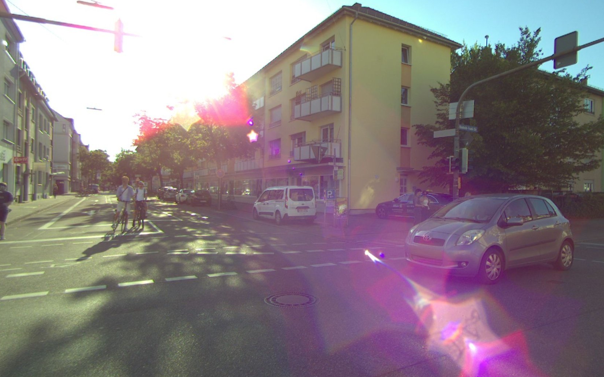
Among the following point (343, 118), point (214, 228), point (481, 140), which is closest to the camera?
point (214, 228)

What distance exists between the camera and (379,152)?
77.1 ft

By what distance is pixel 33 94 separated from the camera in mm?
36176

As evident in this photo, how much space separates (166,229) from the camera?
40.2 ft

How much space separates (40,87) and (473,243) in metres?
47.9

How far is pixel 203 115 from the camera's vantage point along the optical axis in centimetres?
2826

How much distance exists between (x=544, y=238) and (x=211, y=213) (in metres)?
16.4

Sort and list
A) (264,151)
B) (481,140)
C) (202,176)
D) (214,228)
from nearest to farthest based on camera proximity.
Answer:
(214,228) → (481,140) → (264,151) → (202,176)

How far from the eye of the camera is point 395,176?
24.1m

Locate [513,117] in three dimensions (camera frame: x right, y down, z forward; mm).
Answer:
(11642, -3756, 19503)

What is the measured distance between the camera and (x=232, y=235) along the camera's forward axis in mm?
11106

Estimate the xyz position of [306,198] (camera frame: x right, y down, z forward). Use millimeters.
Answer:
(231, 436, 16862)

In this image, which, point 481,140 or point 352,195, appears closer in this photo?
point 481,140

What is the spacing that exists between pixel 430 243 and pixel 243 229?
752 cm

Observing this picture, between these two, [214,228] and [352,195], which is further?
[352,195]

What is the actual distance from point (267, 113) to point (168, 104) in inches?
368

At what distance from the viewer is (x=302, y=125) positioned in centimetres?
2657

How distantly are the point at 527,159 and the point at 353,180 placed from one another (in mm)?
9441

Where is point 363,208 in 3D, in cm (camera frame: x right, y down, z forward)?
(395, 121, 2308)

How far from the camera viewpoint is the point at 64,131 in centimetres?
7444

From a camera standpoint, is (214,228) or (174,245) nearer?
(174,245)

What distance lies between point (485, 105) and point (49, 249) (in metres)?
20.0

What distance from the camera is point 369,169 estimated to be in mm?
23115
